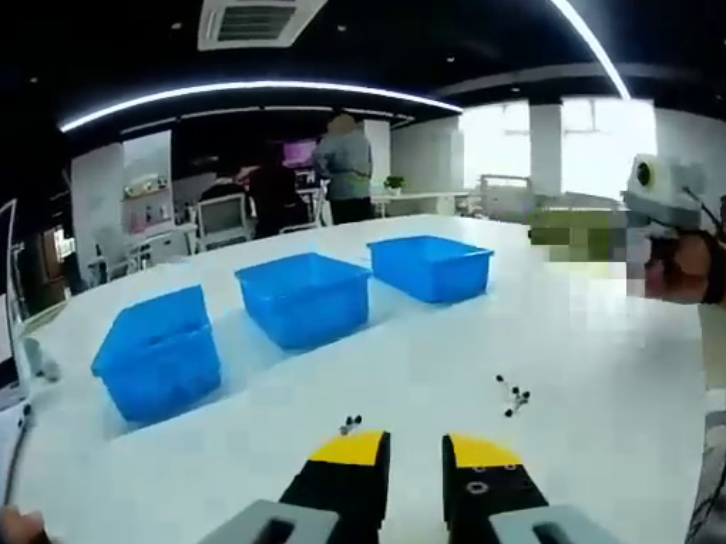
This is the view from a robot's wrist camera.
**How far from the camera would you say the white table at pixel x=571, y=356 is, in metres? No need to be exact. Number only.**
0.21

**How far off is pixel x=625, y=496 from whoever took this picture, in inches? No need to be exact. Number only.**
3

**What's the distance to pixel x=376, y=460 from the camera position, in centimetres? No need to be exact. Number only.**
8

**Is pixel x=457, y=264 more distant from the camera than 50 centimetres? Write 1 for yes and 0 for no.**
0

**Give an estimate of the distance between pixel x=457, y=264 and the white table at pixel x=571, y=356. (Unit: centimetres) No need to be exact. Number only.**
18

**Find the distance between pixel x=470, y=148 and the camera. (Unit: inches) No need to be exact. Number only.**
177

